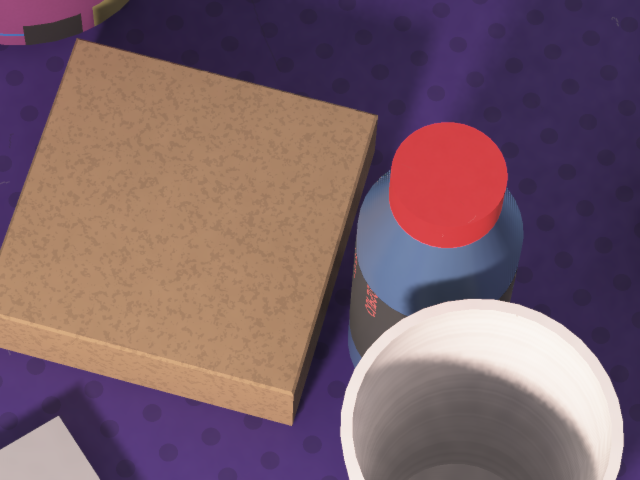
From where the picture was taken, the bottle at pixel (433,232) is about 0.681 m away.
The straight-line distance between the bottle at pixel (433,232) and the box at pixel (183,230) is 0.111 m.
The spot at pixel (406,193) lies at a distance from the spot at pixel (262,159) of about 0.107 m.
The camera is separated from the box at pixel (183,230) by 0.769 m.
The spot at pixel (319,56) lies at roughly 0.823 m from the camera.
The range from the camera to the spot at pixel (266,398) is 0.756 m.
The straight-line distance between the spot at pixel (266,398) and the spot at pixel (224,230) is 0.051 m.
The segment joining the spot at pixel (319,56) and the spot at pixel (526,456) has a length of 0.154 m.
